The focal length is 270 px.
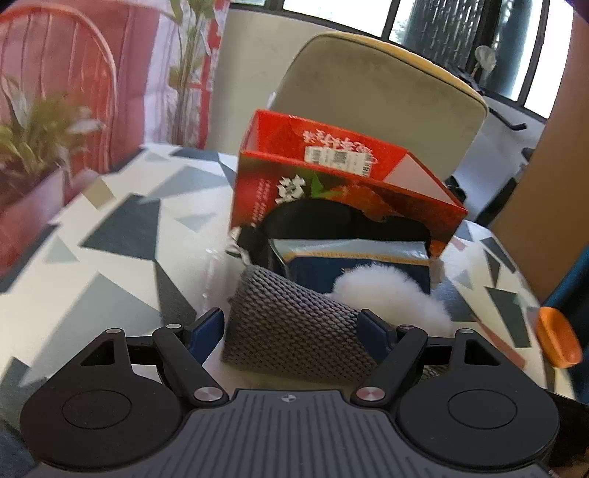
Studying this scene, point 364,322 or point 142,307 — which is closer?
point 364,322

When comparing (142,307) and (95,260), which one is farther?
(95,260)

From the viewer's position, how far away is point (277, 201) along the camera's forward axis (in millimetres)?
307

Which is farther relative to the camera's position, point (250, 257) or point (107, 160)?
point (107, 160)

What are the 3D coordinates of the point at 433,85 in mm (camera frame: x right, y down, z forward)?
(259, -295, 384)

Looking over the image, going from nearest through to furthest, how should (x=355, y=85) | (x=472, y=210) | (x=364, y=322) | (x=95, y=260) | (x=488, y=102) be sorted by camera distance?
(x=364, y=322) < (x=95, y=260) < (x=355, y=85) < (x=472, y=210) < (x=488, y=102)

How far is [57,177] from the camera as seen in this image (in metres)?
0.296

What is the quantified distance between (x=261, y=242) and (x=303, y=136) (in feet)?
0.985

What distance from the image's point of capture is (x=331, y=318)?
16.1cm

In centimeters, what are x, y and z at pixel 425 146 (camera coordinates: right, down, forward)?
(28.8, -21.7, 50.7)

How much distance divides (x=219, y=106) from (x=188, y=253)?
5.011 feet

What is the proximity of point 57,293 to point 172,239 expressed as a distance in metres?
0.164

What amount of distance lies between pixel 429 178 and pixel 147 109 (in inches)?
23.29

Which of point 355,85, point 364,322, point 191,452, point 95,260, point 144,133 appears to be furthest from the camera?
point 144,133

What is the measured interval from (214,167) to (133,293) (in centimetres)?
33.1

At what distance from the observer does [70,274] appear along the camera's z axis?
0.242 metres

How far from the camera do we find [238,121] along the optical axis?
5.241 ft

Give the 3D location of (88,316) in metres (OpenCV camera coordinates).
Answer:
(-0.201, 0.069, 0.216)

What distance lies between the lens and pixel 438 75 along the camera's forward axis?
36.8 cm

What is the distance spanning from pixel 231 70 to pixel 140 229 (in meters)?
1.482

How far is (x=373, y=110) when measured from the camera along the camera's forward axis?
1.501 ft

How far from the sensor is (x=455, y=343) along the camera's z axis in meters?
0.080

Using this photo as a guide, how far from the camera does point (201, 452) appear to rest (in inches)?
1.58
